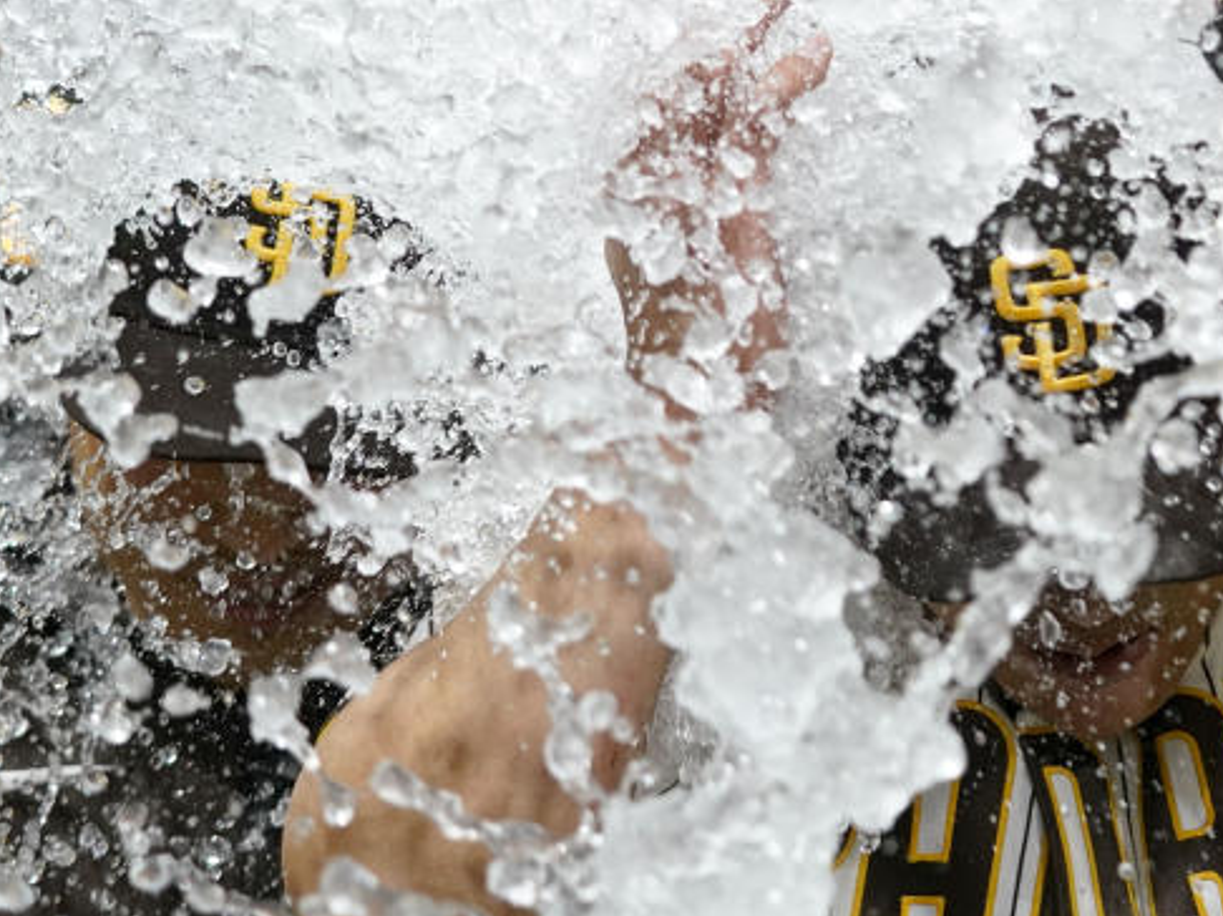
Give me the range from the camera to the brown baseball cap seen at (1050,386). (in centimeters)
90.9 centimeters
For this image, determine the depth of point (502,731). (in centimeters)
87.6 centimeters
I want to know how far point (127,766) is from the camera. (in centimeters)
105.2 centimeters
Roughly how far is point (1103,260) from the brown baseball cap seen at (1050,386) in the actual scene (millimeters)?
51 millimeters
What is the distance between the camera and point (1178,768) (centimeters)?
103.5 centimeters
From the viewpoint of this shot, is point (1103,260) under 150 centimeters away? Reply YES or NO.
YES
